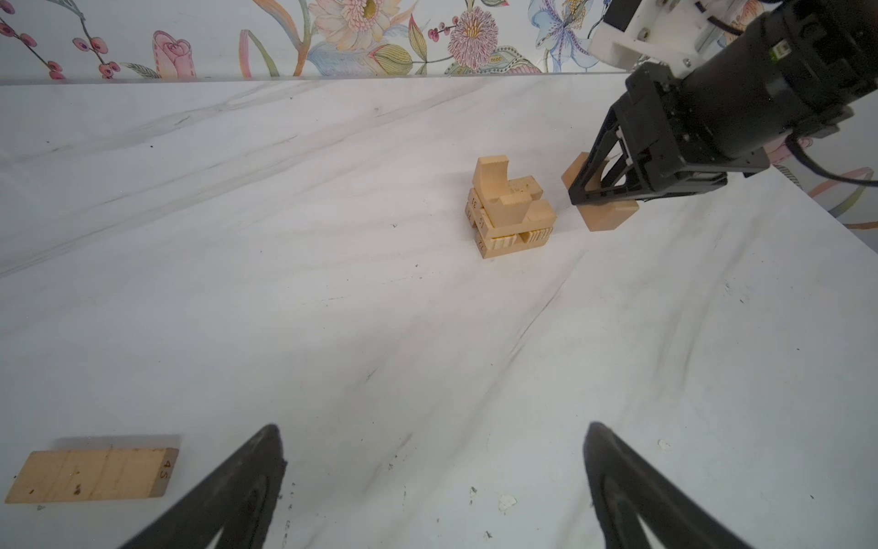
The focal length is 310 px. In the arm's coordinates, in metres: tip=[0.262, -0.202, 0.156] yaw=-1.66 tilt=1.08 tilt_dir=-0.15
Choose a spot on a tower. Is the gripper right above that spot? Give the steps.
Tower: at (510, 214)
Going straight down, the gripper lands at: (405, 474)
Offset right in the image: about 0.082 m
Offset up in the image: about 0.182 m
Image right, in the arm's axes = (cos(yaw), sin(yaw)) = (cos(-1.66), sin(-1.66)) = (-0.089, -0.996)
Image up, in the arm's axes = (-sin(yaw), cos(yaw)) = (0.996, -0.089)
Move = offset right * image right + offset up * image up = 0.082 * (-0.089, -0.996) + 0.182 * (0.996, -0.089) = (0.174, -0.098) m
Goal = tip + move = (0.262, -0.202) + (0.174, -0.098) = (0.436, -0.300) m
Distance to move = sqrt(0.174^2 + (-0.098)^2) = 0.200 m
Lined up (within 0.02 m)? 0.200 >= 0.02, so no
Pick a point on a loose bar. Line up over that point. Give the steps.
Loose bar: at (93, 475)
Going straight down, the gripper lands at: (405, 474)
Offset right in the image: about -0.187 m
Offset up in the image: about -0.001 m
Image right, in the arm's axes = (cos(yaw), sin(yaw)) = (cos(-1.66), sin(-1.66)) = (-0.089, -0.996)
Image up, in the arm's axes = (-sin(yaw), cos(yaw)) = (0.996, -0.089)
Move = offset right * image right + offset up * image up = -0.187 * (-0.089, -0.996) + (-0.001) * (0.996, -0.089) = (0.016, 0.186) m
Goal = tip + move = (0.262, -0.202) + (0.016, 0.186) = (0.278, -0.016) m
Distance to move = sqrt(0.016^2 + 0.186^2) = 0.187 m
Lined up to begin with (within 0.02 m)? 0.187 >= 0.02, so no
